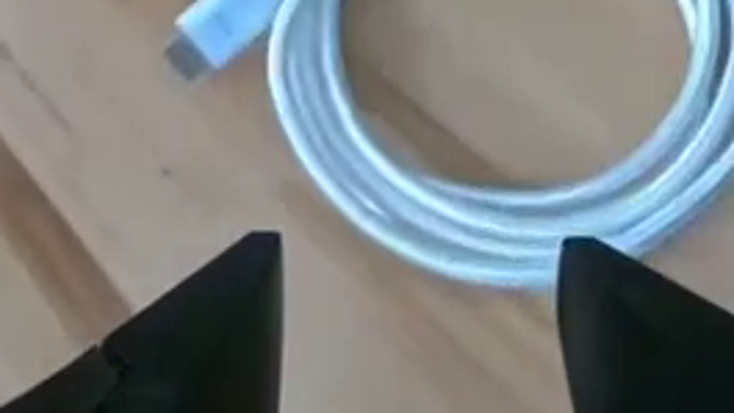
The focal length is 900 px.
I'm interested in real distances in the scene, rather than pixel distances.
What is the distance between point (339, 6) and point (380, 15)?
0.045 feet

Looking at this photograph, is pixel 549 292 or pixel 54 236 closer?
pixel 549 292

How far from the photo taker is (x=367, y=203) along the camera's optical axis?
24.2cm

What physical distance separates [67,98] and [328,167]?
0.095 metres

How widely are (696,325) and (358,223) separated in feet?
0.530

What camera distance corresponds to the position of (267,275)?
94 mm

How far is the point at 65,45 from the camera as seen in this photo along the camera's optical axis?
0.291 metres

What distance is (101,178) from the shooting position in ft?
0.884

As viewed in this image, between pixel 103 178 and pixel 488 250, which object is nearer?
pixel 488 250

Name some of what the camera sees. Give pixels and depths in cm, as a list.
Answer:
- coil (533, 56): 27.0 cm

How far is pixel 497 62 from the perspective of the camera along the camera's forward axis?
270 millimetres

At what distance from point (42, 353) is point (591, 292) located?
0.634 ft

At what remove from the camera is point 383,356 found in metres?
0.238

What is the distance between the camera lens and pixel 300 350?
0.793ft

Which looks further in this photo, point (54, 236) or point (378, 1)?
point (378, 1)

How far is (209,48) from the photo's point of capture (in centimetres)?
26.6

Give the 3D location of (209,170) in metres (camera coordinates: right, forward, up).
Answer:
(-0.047, 0.267, 0.011)

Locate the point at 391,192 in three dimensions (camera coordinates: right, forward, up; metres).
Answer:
(0.007, 0.243, 0.004)
